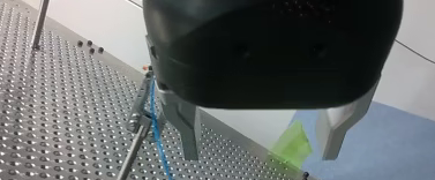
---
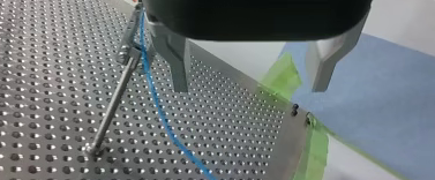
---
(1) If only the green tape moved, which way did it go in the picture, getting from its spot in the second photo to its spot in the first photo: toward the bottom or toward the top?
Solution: Toward the bottom.
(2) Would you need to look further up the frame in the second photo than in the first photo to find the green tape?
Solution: Yes.
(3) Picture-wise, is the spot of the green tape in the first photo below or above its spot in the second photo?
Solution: Below.
